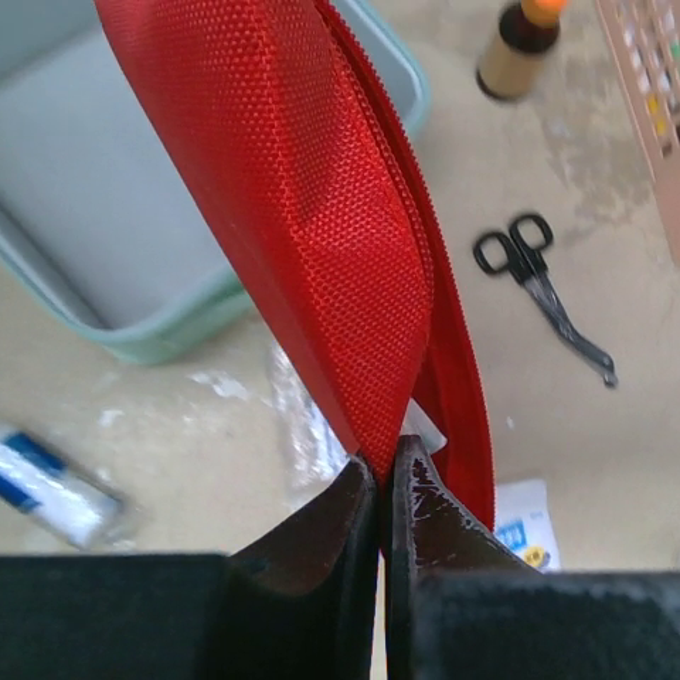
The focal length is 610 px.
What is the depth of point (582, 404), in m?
0.442
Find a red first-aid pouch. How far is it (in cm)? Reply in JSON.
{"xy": [250, 74], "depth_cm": 8.7}
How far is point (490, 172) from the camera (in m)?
0.460
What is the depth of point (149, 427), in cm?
38.2
